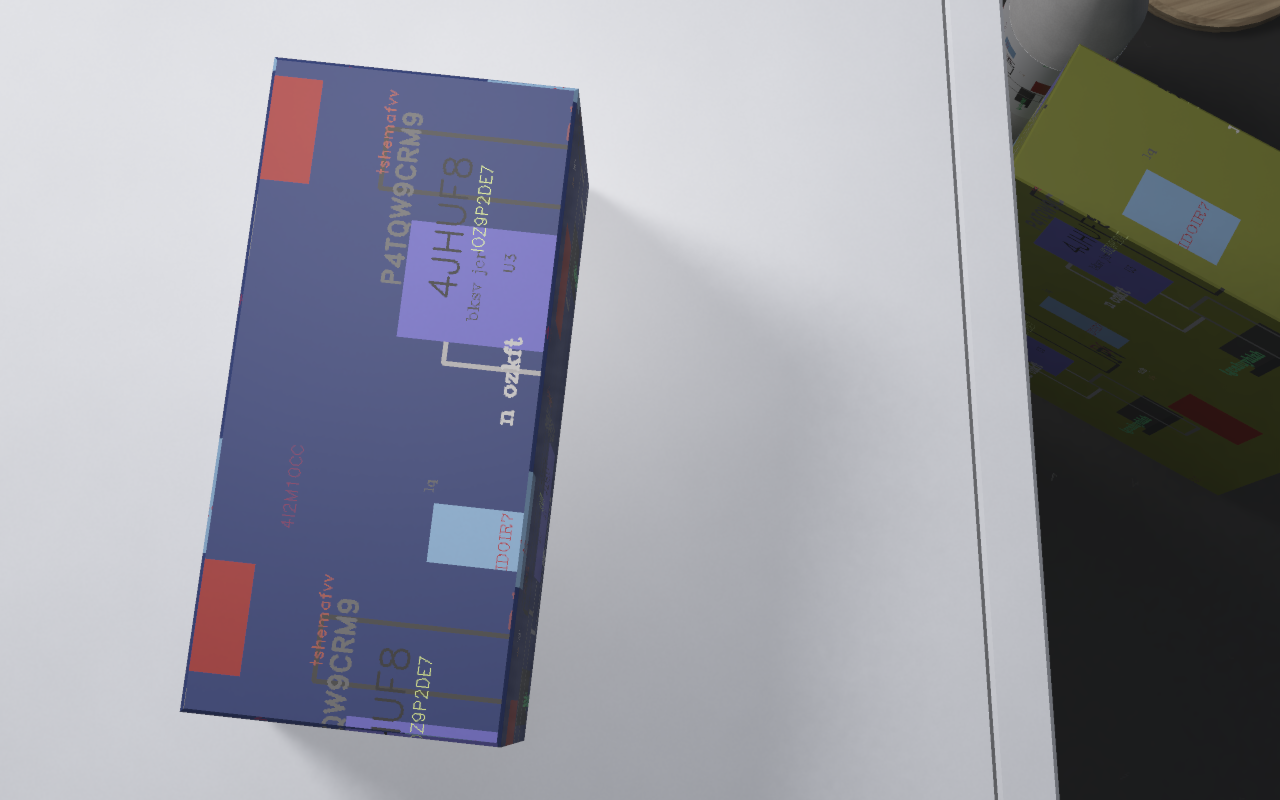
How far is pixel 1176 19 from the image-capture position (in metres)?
1.014

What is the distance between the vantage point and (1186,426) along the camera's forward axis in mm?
900

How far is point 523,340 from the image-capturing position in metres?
0.378

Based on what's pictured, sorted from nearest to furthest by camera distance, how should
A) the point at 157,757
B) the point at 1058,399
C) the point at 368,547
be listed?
the point at 368,547
the point at 157,757
the point at 1058,399

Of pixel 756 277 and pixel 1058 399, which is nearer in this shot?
pixel 756 277

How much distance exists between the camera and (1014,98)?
3.140 feet

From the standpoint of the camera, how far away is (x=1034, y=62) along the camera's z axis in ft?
2.969

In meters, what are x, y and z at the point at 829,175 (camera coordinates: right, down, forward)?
(0.045, -0.054, 0.461)

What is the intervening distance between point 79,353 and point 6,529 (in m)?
0.044

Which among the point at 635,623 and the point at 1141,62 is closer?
the point at 635,623

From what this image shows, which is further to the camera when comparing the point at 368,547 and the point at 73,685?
the point at 73,685

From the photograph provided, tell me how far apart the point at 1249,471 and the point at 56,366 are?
0.628 metres

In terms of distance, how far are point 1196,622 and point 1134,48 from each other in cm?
30.4

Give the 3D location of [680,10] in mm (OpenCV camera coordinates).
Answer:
(10, -95, 467)

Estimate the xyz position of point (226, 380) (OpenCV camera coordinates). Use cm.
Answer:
(-9.7, -0.5, 45.3)

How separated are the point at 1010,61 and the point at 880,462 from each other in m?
0.524

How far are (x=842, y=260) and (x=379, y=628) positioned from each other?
15.3 centimetres

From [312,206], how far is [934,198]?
156 mm

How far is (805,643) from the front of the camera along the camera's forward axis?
44.3cm

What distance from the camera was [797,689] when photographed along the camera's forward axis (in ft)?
1.448

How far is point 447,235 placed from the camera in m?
0.381

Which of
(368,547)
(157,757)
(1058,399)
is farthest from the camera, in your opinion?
(1058,399)

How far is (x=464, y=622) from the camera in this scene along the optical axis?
36.9 centimetres
